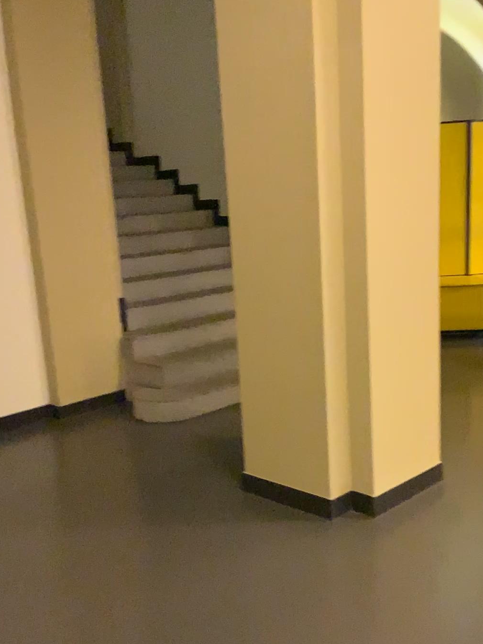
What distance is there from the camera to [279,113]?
3115mm

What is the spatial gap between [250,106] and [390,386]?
1.34 metres

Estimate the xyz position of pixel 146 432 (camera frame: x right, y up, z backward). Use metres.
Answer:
(-0.58, -0.68, -4.68)

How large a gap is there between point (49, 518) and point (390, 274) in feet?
6.15

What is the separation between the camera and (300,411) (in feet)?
10.8

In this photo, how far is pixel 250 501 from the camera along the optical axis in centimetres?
352

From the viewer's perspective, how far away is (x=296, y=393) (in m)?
3.30

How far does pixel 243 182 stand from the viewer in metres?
3.32

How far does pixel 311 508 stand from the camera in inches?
132

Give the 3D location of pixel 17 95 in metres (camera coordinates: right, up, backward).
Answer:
(-1.39, 1.41, -4.88)

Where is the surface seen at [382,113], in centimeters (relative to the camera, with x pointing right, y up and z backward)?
(58, 85, -315)

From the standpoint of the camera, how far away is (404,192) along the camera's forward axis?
129 inches

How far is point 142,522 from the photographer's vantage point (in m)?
3.35

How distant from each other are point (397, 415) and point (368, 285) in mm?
619

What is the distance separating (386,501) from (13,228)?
2.95 metres

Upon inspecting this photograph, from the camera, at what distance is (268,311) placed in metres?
3.32

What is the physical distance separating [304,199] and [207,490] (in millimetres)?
1488
